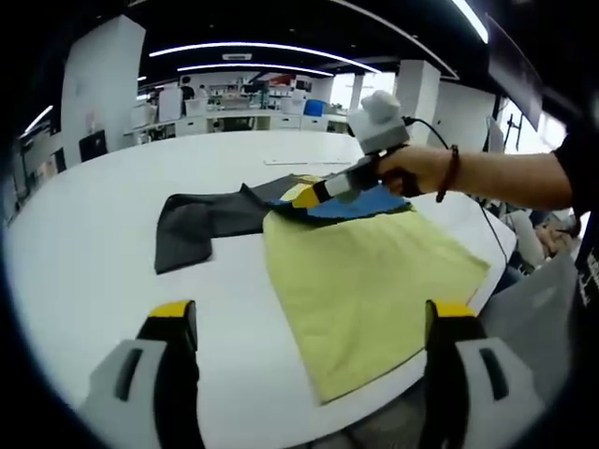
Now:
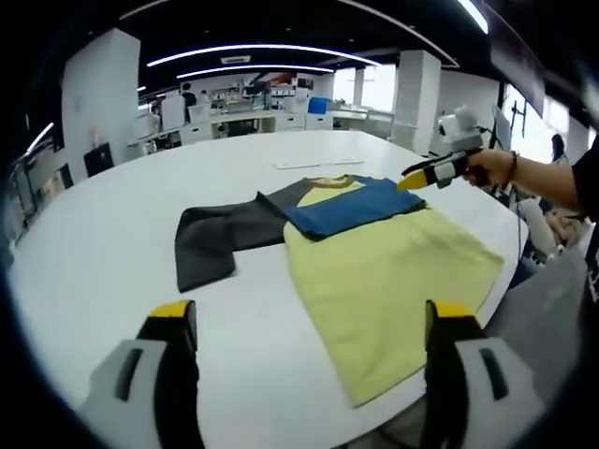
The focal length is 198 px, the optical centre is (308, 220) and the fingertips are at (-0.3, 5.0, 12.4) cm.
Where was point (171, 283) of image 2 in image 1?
[150, 265]
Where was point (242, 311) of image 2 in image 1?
[215, 295]
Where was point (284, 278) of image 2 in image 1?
[259, 267]
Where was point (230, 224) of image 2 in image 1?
[212, 213]
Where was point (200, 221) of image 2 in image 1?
[183, 207]
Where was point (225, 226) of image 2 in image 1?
[207, 214]
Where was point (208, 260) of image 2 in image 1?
[187, 244]
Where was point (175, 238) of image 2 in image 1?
[158, 221]
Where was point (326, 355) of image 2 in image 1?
[295, 348]
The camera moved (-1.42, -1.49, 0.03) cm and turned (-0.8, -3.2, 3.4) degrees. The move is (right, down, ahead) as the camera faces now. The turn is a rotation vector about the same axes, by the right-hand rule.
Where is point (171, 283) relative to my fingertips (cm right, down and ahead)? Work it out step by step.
In image 1: (150, 265)
Lens distortion: noticeable, but triangulation still works here
Without the rotation = (150, 265) rotated by (0.8, 3.2, -3.4) degrees = (170, 269)
Parallax in y = 269 - 283 = -14 px
Pixels from centre = 269 - 220 = 49 px
Depth = (focal length * move down - pixels from centre * move ahead) / parallax = (198 * (-1.49) - 49 * 0.03) / (-14) = (-295.02 - 1.47) / (-14) = -296.49 / (-14) = 21.2 cm
Right of the camera: about -18.6 cm
Down from the camera: about 8.5 cm
From the fingertips = (right, down, depth) - fingertips = (-18.6, 8.5, 21.2) - (-0.3, 5.0, 12.4) = (-18.3, 3.5, 8.8) cm
Between the fingers? no
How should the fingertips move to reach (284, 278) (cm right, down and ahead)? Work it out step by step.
In image 1: (259, 267)
Lens distortion: small
Without the rotation = (259, 267) rotated by (0.8, 3.2, -3.4) degrees = (273, 266)
Parallax in y = 266 - 278 = -12 px
Pixels from centre = 266 - 220 = 46 px
Depth = (focal length * move down - pixels from centre * move ahead) / parallax = (198 * (-1.49) - 46 * 0.03) / (-12) = (-295.02 - 1.38) / (-12) = -296.4 / (-12) = 24.7 cm
Right of the camera: about -3.2 cm
Down from the camera: about 7.5 cm
From the fingertips = (right, down, depth) - fingertips = (-3.2, 7.5, 24.7) - (-0.3, 5.0, 12.4) = (-2.9, 2.5, 12.3) cm
Between the fingers? no
